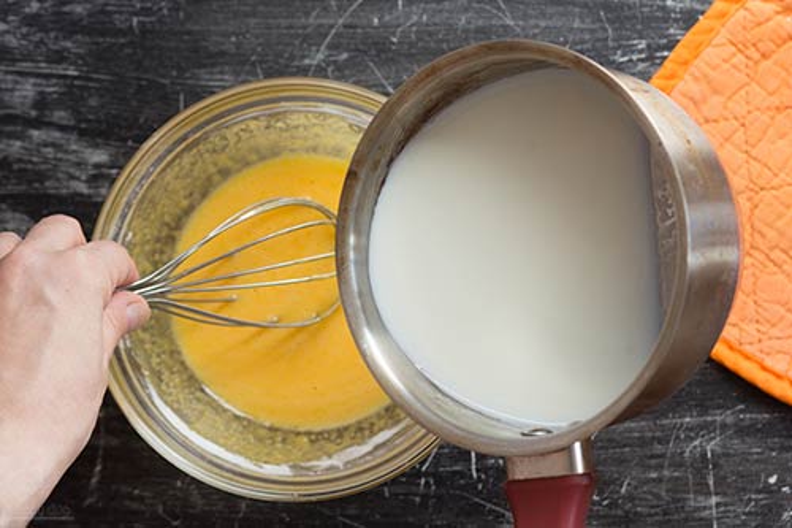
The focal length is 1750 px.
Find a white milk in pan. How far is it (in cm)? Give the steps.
Position in the image: (521, 248)
Endpoints: (521, 76), (528, 422)
Size in the image = √((528 - 521)² + (422 - 76)²) = 346 px
Actual size ≈ 15.1 cm
Depth = focal length × actual size / size in the image = 1750 × 15.1 / 346 = 76.4 cm
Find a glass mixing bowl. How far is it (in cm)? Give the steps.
Position in the image: (157, 351)
Endpoints: (217, 94), (262, 497)
Size in the image = √((262 - 217)² + (497 - 94)²) = 406 px
Actual size ≈ 21.1 cm
Depth = focal length × actual size / size in the image = 1750 × 21.1 / 406 = 90.9 cm
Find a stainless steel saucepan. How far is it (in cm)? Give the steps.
Position in the image: (680, 273)
Endpoints: (547, 45), (556, 525)
Size in the image = √((556 - 547)² + (525 - 45)²) = 480 px
Actual size ≈ 20.5 cm
Depth = focal length × actual size / size in the image = 1750 × 20.5 / 480 = 74.7 cm
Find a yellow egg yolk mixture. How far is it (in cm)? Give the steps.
Position in the image: (277, 355)
Endpoints: (258, 165), (293, 428)
Size in the image = √((293 - 258)² + (428 - 165)²) = 265 px
Actual size ≈ 13.6 cm
Depth = focal length × actual size / size in the image = 1750 × 13.6 / 265 = 89.8 cm
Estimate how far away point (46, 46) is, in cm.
94.7
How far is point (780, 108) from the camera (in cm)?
91.1
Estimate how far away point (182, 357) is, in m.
0.91
